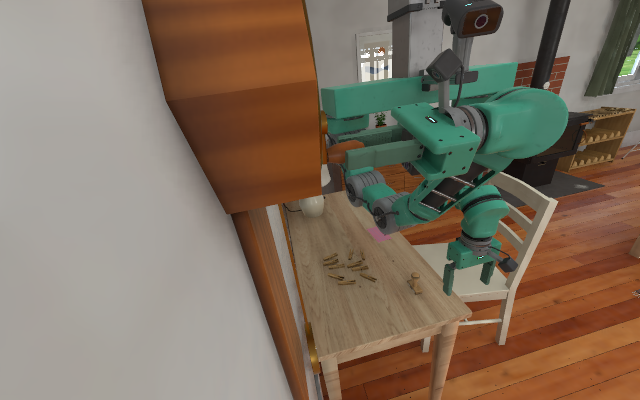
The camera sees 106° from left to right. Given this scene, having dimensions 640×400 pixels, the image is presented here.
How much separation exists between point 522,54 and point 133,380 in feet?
12.853

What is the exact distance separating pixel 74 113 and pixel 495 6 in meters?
0.675

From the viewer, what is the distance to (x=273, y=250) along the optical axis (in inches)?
14.23

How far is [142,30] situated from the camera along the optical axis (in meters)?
0.116

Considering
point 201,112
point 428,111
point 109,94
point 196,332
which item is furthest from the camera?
point 428,111

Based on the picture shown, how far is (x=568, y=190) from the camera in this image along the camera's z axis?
276.7 cm

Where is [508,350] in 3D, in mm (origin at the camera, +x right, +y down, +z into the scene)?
(1074, 858, 1393)

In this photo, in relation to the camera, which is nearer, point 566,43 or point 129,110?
point 129,110

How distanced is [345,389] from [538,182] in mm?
3164

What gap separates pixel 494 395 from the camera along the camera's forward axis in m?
1.219

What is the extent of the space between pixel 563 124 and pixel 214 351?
0.409 metres

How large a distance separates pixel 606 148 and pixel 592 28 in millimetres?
1546

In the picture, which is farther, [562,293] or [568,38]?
[568,38]

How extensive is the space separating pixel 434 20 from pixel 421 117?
0.590 meters

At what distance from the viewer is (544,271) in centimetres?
184.3

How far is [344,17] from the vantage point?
224.3cm

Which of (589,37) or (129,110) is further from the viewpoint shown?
(589,37)

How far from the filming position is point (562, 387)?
1.214 metres

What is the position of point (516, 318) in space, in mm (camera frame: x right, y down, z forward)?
(1247, 752, 1551)

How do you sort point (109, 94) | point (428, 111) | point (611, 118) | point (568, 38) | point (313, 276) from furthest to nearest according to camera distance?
point (611, 118), point (568, 38), point (313, 276), point (428, 111), point (109, 94)

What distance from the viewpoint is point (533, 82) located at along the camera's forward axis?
2631 millimetres

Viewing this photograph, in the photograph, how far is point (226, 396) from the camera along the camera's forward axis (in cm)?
12.5

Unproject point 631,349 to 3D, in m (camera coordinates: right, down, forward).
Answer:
(1.684, 0.808, 1.321)
